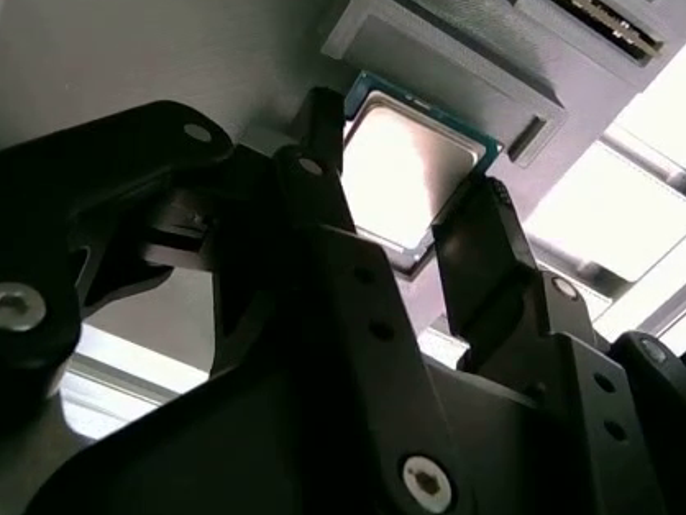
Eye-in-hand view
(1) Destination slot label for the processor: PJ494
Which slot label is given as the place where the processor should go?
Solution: The processor should go to the slot labelled PJ494.
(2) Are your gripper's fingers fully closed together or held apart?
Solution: Held apart
(3) Which is at less depth: the spot at x=640, y=4 or the spot at x=608, y=223? Return JSON.
Solution: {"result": "spot at x=640, y=4"}
(4) Give the depth of the cpu at x=404, y=154 relative to the camera. [centimetres] A rough figure will do. Return JSON.
Solution: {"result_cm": 15}
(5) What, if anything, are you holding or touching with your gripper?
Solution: I'm gripping a computer processor chip between my fingers.
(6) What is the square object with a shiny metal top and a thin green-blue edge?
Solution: A computer processor (CPU)
